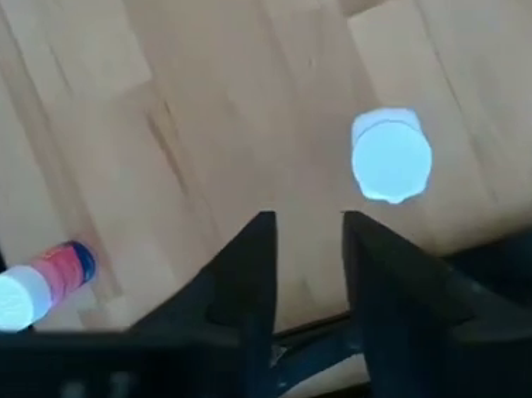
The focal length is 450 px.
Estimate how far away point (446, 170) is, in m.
0.281
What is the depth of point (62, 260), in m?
0.304
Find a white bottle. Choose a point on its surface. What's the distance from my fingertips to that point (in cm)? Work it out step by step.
Where the fingertips would meet: pixel (316, 227), depth ~ 10.9 cm
White bottle: pixel (391, 146), depth ~ 21.9 cm
Ahead = object depth - fingertip depth = 21.9 - 10.9 = 11.0 cm
Right of the fingertips ~ 4.7 cm
Down from the fingertips ~ -2.0 cm
Straight-line distance = sqrt(ahead**2 + right**2 + down**2) = sqrt(11.0**2 + 4.7**2 + (-2.0)**2) = 12.1 cm
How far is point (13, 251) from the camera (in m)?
0.347
